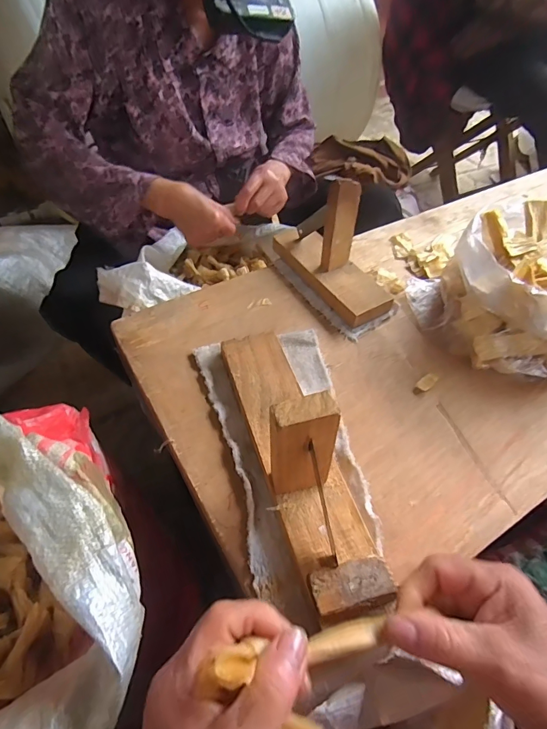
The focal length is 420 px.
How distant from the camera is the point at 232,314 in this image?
1.610 feet

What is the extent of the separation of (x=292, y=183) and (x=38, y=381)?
73.1 centimetres

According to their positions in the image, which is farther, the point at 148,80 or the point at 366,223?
the point at 366,223

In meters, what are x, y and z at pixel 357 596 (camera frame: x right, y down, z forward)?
(0.055, 0.153, 0.274)

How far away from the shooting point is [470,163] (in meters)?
1.77

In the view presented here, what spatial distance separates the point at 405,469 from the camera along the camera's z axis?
371 mm

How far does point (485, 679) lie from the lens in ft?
0.69

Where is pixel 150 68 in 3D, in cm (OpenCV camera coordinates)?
(-17.7, -42.8, 60.0)

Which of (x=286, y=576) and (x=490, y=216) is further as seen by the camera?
(x=490, y=216)

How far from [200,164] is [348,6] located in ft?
3.25

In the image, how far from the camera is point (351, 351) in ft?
1.51

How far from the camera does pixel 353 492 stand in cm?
35.0

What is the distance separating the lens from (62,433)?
383 millimetres

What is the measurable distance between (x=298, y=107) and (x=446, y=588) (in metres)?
0.82

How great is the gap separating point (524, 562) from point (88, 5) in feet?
3.35

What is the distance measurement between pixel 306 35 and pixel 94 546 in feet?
5.19

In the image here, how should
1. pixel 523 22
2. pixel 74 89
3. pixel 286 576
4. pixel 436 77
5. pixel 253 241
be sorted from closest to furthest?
1. pixel 286 576
2. pixel 74 89
3. pixel 253 241
4. pixel 523 22
5. pixel 436 77

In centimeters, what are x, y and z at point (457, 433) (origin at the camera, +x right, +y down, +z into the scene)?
(17.6, 6.6, 39.9)

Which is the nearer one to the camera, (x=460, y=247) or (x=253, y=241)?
(x=460, y=247)

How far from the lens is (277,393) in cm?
39.1

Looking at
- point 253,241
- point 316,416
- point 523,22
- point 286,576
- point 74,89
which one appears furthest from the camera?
point 523,22

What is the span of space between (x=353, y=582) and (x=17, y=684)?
236 millimetres

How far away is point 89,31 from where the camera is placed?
0.55 metres
